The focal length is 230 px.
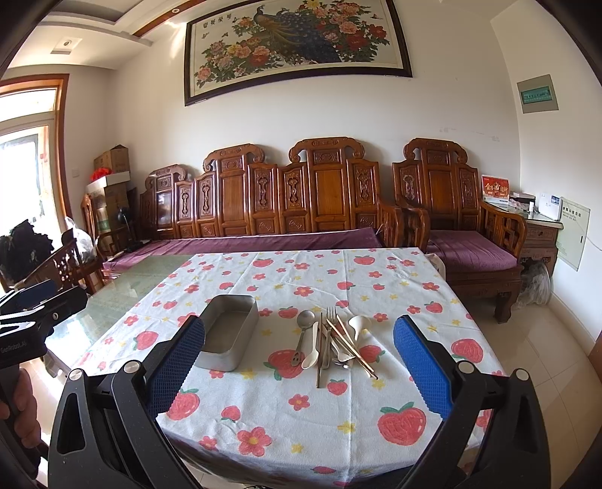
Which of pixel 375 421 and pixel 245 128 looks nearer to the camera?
pixel 375 421

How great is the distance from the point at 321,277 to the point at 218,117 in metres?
1.58

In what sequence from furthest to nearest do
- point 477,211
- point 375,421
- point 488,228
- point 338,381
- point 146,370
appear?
1. point 477,211
2. point 488,228
3. point 338,381
4. point 375,421
5. point 146,370

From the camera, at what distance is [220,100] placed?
4.864ft

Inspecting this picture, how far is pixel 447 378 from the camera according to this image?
0.06 meters

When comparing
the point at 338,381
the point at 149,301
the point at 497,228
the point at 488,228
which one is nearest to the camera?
the point at 338,381

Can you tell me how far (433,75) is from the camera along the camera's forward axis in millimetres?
1136

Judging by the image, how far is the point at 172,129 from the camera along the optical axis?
1.62 m

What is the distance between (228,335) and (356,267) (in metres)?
0.48

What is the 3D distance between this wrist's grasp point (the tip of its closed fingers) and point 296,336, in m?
0.40

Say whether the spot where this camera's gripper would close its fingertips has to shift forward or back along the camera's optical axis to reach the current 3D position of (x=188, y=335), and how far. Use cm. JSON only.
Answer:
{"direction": "back", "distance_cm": 3.6}

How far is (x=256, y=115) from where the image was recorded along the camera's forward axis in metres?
1.50

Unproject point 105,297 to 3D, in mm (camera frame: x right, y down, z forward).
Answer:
(-798, 181, 695)

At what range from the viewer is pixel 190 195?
1.74 metres

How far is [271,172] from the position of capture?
1592mm

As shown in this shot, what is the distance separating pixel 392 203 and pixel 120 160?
2464mm

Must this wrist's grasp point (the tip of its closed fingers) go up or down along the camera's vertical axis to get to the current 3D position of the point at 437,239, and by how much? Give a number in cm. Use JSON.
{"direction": "up", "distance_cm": 11.9}

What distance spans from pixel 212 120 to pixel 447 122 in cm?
183.1

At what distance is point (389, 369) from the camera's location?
37.7 centimetres

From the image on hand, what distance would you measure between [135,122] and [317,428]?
2690 millimetres

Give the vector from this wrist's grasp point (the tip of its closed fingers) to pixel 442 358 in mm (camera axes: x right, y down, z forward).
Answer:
(55, 5, -58)

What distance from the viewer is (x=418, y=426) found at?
0.822 ft

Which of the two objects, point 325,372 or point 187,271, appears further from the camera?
point 187,271

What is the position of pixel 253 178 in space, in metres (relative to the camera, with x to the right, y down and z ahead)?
(-0.342, -0.557, 1.620)

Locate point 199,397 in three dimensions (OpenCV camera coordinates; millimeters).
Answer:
(-186, 267, 343)

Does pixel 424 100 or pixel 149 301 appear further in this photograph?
pixel 424 100

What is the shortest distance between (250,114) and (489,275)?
1.89 metres
